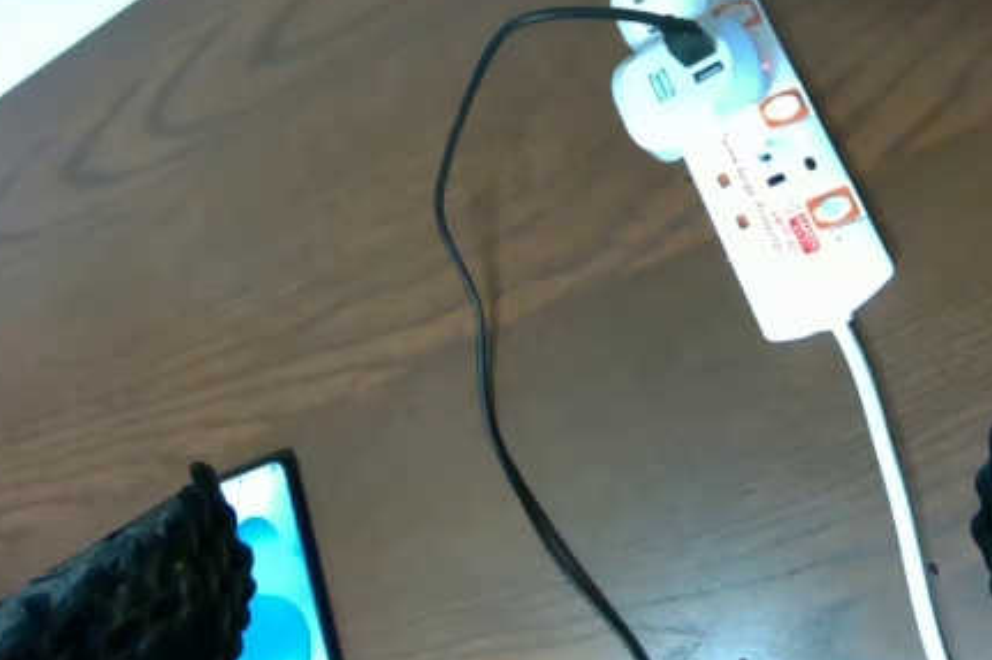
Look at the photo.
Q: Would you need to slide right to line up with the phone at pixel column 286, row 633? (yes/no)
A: no
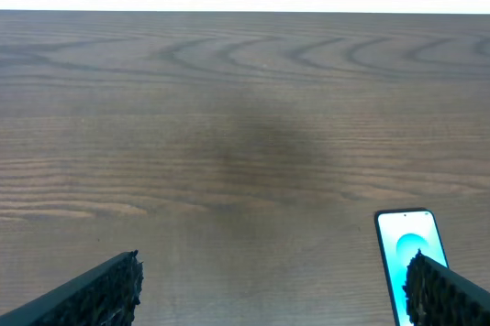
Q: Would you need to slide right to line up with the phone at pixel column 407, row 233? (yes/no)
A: yes
